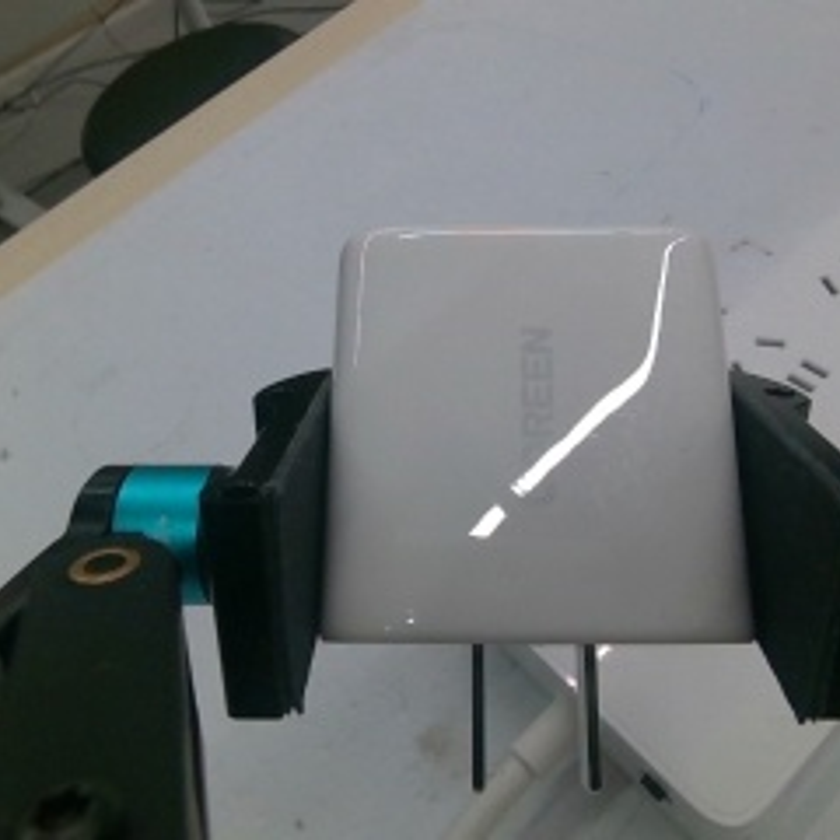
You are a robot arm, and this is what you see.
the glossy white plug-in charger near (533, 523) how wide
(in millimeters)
40
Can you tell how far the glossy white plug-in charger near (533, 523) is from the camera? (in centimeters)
7.3
